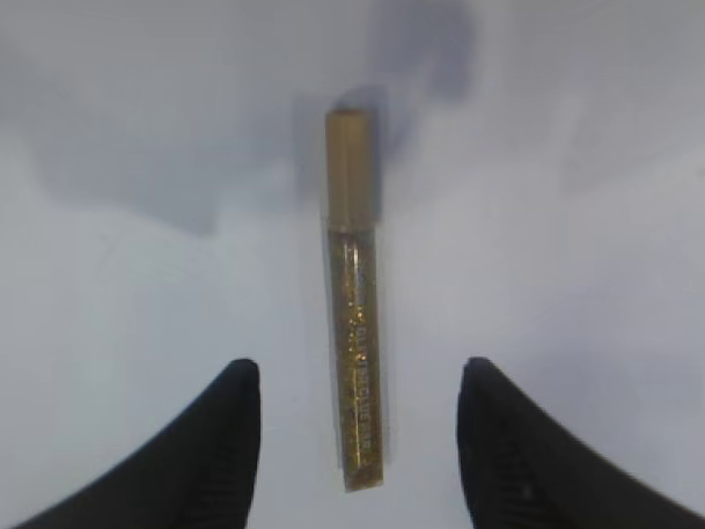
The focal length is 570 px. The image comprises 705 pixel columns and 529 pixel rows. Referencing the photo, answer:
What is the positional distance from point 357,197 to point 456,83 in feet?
0.137

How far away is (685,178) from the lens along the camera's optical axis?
17.6 cm

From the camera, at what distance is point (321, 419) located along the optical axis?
0.200 m

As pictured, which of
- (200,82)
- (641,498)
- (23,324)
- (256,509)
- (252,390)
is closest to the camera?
(641,498)

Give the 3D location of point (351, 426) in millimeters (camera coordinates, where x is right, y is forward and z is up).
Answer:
(0, 195, -55)

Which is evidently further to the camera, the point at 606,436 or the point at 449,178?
the point at 606,436

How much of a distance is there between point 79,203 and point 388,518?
0.515 feet

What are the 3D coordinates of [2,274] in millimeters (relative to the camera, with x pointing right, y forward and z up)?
(-102, 168, -3)

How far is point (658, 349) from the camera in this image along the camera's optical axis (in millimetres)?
201

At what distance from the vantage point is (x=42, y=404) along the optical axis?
0.187m

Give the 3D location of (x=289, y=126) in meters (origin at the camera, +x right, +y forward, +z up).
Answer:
(-0.018, 0.159, 0.039)

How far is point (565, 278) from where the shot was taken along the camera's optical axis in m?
0.186

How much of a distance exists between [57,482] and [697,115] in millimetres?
237

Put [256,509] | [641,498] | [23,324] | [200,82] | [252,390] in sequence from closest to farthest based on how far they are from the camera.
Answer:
1. [641,498]
2. [252,390]
3. [200,82]
4. [23,324]
5. [256,509]

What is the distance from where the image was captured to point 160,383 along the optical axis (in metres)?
0.188

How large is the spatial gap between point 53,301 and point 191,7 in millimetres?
95

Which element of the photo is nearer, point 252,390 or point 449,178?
point 252,390

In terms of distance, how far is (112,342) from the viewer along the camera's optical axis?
180mm

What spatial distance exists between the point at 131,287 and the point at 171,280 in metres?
0.012

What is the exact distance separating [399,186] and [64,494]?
158 millimetres

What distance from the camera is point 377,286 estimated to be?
181mm

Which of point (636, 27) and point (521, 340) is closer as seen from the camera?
point (636, 27)

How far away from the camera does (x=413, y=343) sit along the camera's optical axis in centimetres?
19.1
